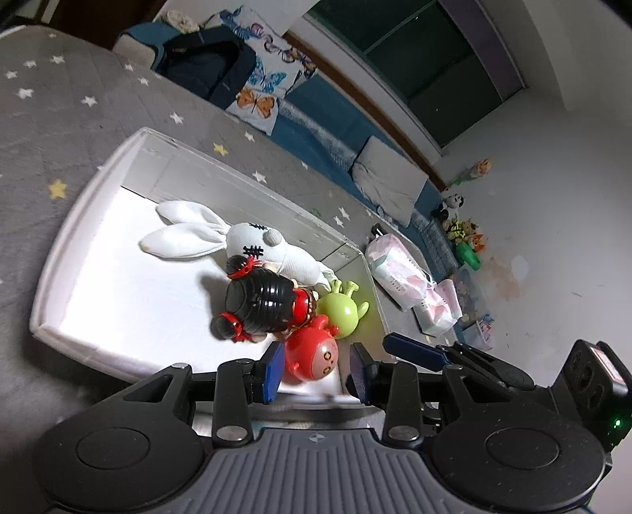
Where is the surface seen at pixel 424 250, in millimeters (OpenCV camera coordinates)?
(839, -226, 2212)

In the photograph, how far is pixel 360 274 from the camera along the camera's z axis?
1.137 feet

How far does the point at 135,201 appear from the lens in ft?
0.755

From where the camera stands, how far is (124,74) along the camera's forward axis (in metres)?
0.301

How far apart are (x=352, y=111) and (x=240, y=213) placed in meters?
1.788

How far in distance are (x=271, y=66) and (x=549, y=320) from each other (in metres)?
2.343

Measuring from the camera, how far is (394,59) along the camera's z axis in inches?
80.53

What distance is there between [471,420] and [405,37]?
114.59 inches

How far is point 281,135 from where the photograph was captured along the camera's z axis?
1438 millimetres

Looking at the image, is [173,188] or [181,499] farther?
[173,188]

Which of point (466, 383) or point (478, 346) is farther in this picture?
point (478, 346)

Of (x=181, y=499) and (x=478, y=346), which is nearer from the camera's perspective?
(x=181, y=499)

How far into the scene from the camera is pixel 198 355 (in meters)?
0.207

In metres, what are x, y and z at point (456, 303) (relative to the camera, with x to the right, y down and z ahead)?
(0.289, 0.052, 0.569)

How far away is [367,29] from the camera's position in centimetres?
179.2

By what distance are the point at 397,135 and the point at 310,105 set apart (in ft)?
3.230

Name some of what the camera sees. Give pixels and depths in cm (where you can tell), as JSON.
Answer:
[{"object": "green toy", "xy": [339, 312], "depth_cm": 29.7}, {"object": "red round toy", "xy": [312, 350], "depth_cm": 23.4}, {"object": "white container", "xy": [59, 252]}]

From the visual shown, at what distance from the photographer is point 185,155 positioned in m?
0.219
